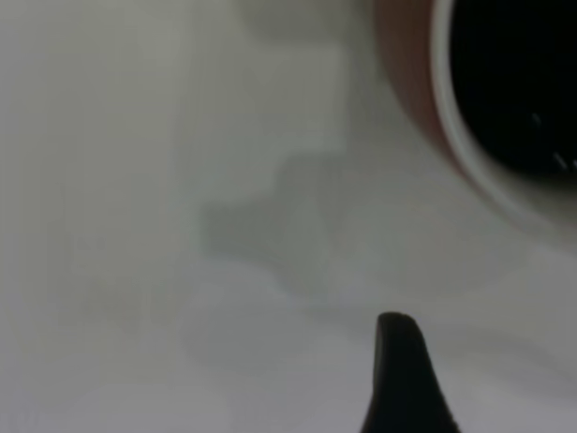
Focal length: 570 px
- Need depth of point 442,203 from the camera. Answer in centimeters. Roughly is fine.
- 22 cm
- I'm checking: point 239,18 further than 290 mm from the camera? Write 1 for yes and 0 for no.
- 0
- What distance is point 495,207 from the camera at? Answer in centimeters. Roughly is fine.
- 22 cm
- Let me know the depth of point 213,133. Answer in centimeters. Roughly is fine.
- 22 cm
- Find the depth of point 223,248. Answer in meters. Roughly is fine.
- 0.24 m
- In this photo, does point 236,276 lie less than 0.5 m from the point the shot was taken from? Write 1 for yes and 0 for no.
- 1
